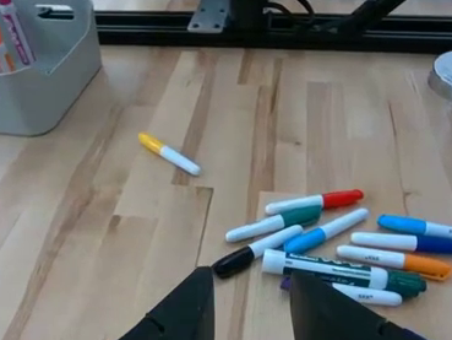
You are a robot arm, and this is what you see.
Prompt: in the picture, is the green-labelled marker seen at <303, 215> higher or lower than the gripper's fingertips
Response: higher

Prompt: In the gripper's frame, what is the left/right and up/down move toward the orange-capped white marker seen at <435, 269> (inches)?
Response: right: 6 in, then down: 3 in

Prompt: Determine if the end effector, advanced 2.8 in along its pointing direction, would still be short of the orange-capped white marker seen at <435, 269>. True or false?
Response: true

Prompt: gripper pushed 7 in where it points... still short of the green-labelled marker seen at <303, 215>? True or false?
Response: true

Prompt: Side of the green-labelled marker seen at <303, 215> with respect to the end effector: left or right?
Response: right

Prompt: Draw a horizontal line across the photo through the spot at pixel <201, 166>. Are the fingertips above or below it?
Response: below

